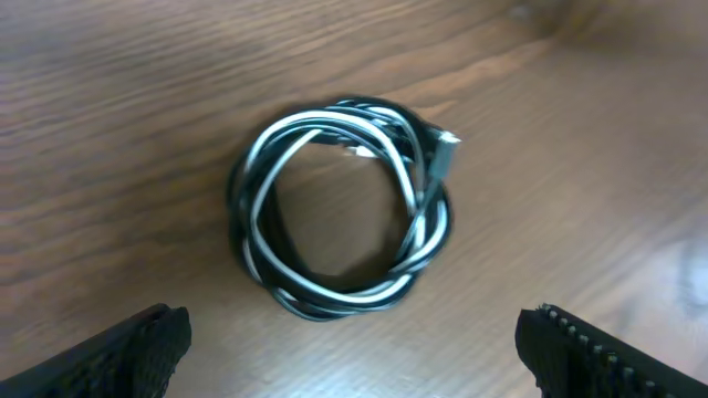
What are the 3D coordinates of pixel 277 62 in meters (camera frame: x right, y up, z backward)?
(-0.051, 0.088, -0.229)

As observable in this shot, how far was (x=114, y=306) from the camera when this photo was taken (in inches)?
6.76

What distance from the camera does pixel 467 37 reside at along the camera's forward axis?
274mm

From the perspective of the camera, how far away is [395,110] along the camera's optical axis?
0.695ft

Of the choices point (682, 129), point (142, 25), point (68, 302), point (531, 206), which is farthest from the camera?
point (682, 129)

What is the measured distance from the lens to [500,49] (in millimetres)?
279

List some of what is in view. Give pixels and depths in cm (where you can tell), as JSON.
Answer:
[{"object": "small metal plug", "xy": [447, 146], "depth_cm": 19.8}, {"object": "cables", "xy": [331, 297]}]

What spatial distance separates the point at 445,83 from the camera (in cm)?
25.7

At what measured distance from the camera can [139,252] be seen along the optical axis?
7.12 inches

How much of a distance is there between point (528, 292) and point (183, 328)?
0.207 meters

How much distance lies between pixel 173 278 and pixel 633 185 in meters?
0.325

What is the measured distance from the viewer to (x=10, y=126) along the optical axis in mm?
182

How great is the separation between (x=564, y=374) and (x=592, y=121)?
0.269m

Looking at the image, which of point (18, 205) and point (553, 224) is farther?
point (553, 224)

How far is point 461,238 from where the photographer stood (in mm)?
227

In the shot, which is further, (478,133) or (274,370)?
(478,133)

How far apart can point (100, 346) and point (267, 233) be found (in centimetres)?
11.8

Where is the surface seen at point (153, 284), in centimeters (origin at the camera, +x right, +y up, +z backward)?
(-10.2, -4.3, -17.8)
